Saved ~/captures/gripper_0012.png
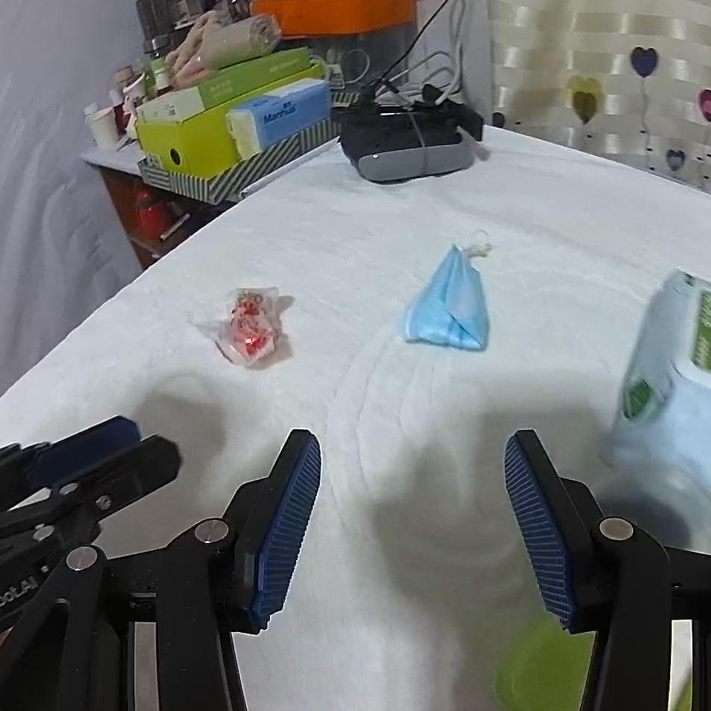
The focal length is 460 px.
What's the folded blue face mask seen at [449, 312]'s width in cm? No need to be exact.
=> 5cm
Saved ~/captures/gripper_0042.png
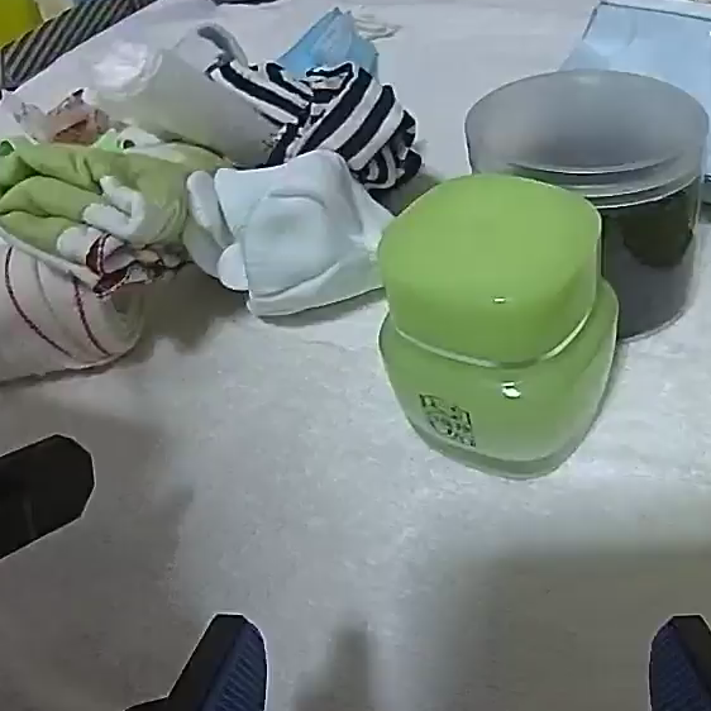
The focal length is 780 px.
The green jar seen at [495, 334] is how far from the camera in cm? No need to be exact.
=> 16cm
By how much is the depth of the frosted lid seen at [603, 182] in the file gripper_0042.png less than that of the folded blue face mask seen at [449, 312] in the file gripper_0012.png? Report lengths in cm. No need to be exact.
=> 11cm
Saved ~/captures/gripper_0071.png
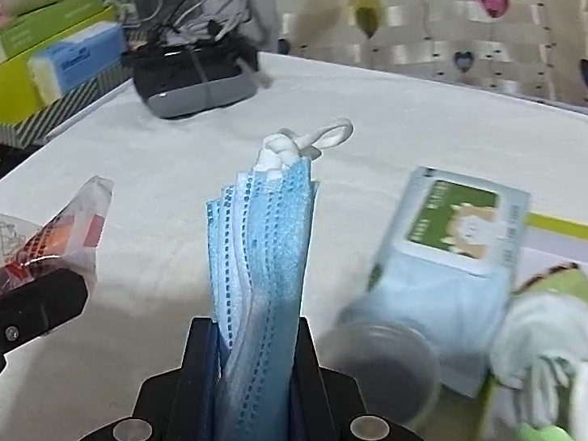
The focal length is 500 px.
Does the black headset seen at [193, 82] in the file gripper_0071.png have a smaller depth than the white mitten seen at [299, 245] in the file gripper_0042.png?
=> Nope
